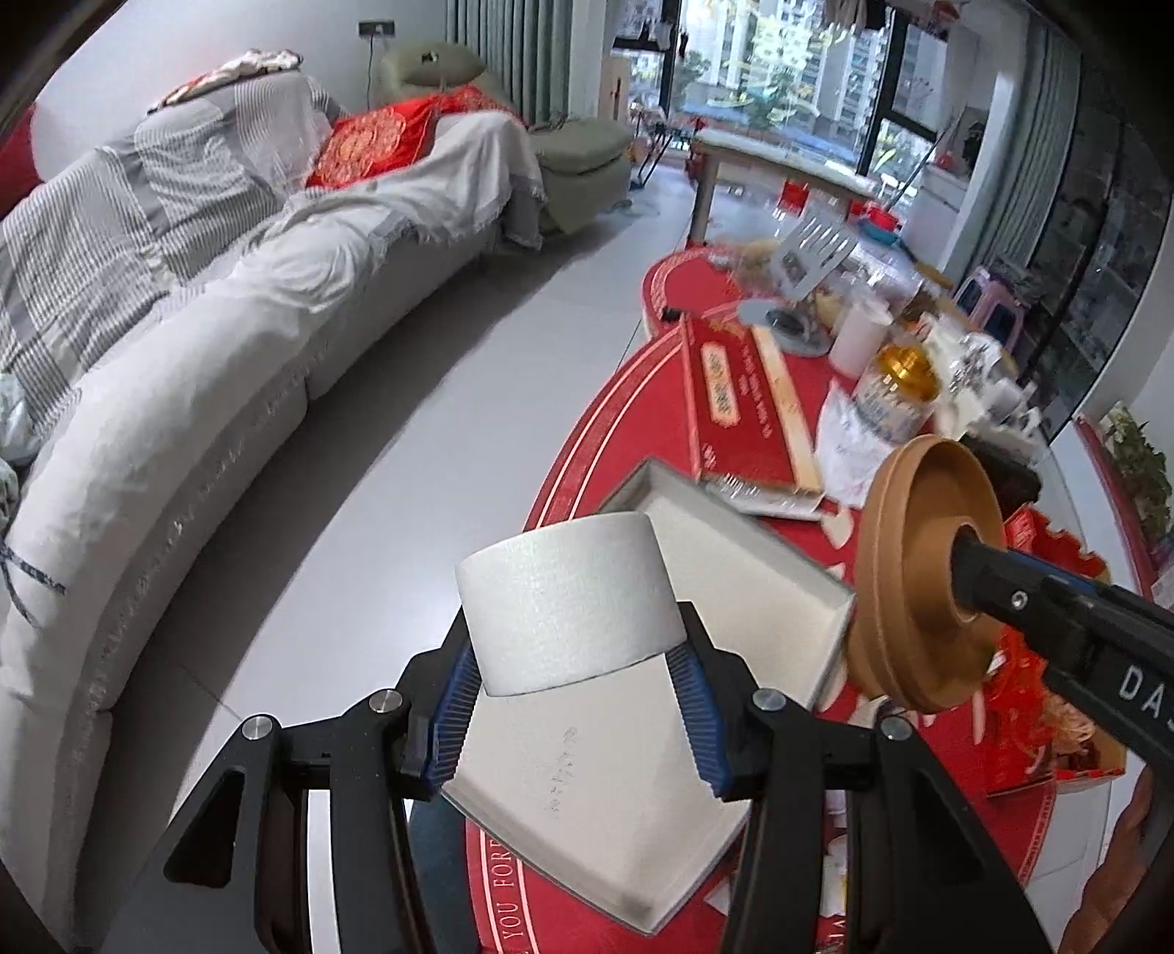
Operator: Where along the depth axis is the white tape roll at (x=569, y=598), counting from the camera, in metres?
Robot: 0.087 metres.
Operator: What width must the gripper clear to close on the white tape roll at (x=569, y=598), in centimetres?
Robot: 3.1 centimetres.
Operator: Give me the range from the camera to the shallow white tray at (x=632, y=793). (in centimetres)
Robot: 24.4 centimetres.
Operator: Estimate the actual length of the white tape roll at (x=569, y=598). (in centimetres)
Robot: 4.5 centimetres.
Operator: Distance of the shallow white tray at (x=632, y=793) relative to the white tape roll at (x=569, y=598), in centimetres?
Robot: 23.2 centimetres.
